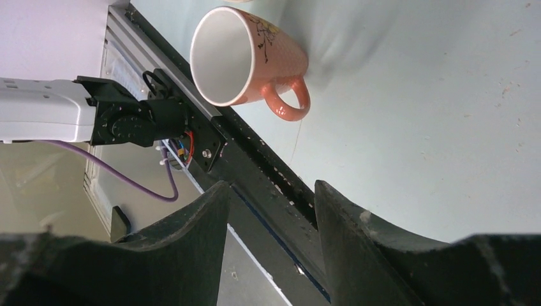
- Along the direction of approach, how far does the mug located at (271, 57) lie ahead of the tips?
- 4.9 inches
